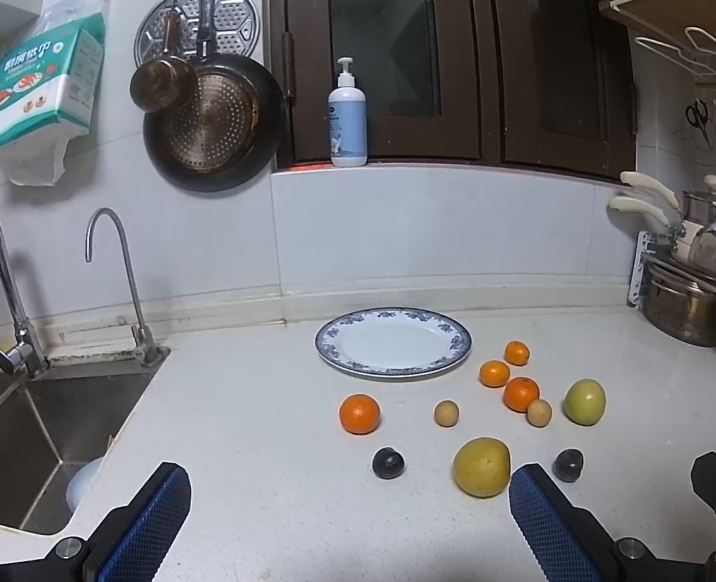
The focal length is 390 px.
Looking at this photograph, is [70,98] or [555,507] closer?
[555,507]

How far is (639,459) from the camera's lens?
289mm

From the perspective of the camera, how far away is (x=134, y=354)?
519mm

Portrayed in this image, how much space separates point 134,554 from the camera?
61 mm

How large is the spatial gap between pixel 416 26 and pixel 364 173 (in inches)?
12.69

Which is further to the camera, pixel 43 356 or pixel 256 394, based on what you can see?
pixel 43 356

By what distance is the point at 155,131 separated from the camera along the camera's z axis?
50.1cm

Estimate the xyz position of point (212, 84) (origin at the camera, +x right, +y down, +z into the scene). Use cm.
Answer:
(-20.6, -31.1, 48.5)

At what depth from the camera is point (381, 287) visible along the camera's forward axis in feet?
2.151

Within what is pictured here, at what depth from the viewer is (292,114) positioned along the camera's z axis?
0.617 metres

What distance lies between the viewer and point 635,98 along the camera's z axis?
62.2cm

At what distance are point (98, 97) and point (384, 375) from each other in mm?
652

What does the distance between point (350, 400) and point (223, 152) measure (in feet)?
1.311

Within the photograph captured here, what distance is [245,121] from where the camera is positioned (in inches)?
20.15

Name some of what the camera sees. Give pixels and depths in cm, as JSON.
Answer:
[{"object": "blue-rimmed plate", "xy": [443, 363], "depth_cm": 47.1}, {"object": "white countertop", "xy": [260, 496], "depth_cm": 28.6}, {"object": "yellow pear", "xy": [481, 467], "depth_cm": 26.5}, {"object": "lone orange", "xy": [359, 414], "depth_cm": 35.6}, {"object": "green apple", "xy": [585, 402], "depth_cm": 34.4}]

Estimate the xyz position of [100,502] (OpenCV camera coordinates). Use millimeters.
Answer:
(-242, 185, 261)

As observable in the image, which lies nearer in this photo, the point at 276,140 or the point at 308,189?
the point at 276,140

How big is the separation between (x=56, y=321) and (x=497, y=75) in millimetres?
971
